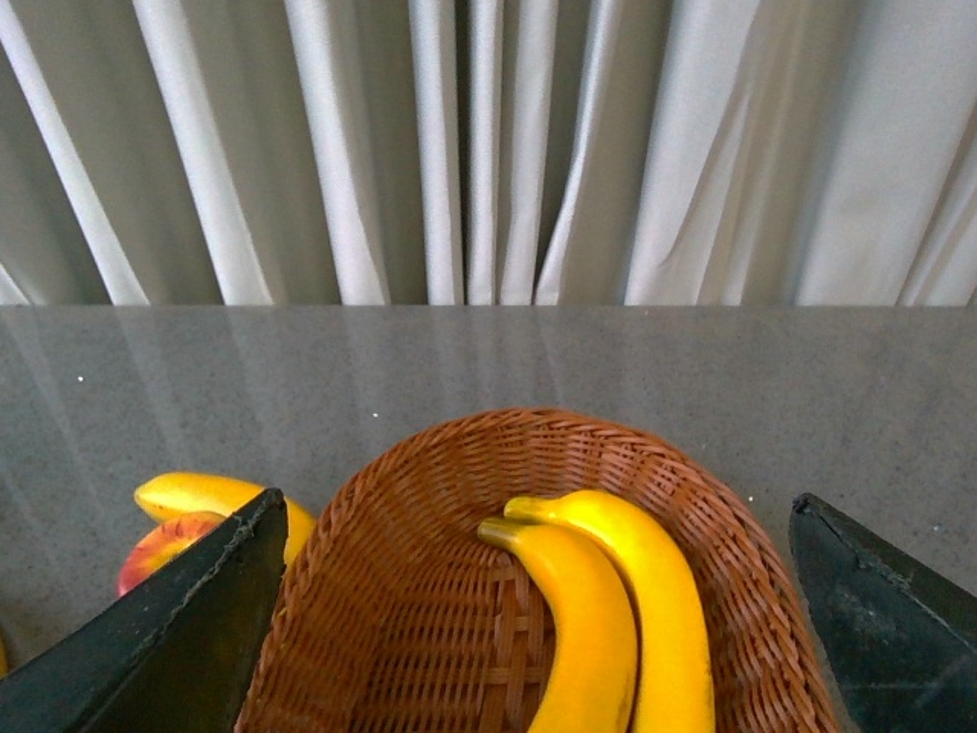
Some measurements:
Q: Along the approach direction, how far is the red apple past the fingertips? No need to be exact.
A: 18 centimeters
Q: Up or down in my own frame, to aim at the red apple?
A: Down
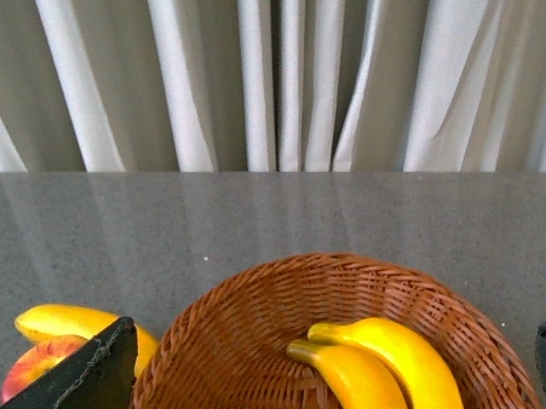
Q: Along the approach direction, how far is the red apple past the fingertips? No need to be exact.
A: 18 centimeters
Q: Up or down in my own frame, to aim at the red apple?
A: Down
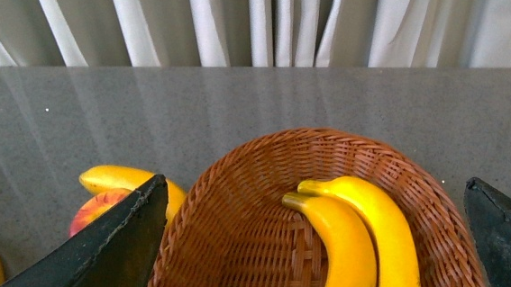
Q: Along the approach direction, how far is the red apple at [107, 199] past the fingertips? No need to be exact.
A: 18 centimeters
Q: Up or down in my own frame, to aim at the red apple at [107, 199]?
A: Down
